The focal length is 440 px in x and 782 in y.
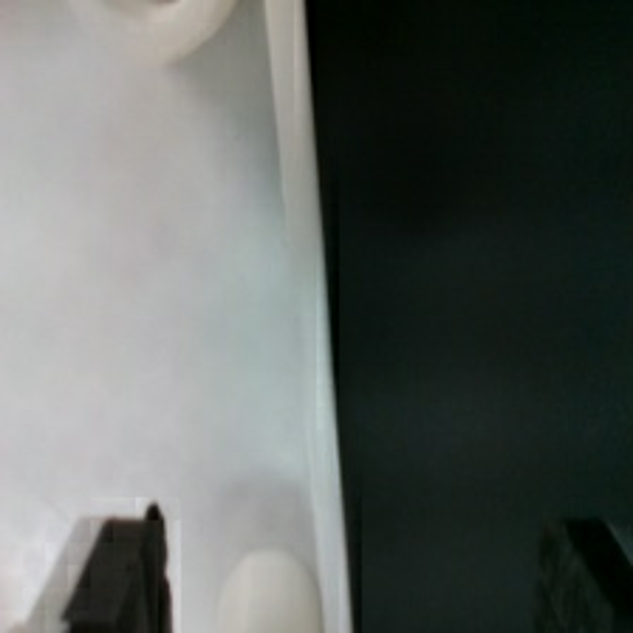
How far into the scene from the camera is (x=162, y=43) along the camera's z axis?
0.105 m

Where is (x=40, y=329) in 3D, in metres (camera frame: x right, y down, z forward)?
(-0.076, 0.003, 0.121)

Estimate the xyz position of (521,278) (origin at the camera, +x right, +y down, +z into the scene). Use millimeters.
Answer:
(56, -5, 126)

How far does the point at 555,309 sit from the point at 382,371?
5.0 cm

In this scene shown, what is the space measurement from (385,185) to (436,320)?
0.090 ft

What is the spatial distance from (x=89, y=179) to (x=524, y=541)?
14.3 centimetres

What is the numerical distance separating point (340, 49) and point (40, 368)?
0.095 meters

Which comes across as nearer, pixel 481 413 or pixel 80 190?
pixel 80 190

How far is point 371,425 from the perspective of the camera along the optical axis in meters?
0.134

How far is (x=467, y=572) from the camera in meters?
0.148

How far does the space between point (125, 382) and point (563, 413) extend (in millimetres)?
129

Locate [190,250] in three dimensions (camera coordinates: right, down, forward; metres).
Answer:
(-0.035, -0.009, 0.119)

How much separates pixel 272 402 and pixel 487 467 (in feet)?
0.223

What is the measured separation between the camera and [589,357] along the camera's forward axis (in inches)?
5.21

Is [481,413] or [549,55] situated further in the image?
[481,413]

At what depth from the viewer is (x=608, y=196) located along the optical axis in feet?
0.400

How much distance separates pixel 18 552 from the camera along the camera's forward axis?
136 millimetres

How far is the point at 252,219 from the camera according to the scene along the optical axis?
4.62 inches

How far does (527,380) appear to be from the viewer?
13.3cm

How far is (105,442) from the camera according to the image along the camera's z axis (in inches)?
5.09

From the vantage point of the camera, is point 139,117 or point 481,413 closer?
point 139,117
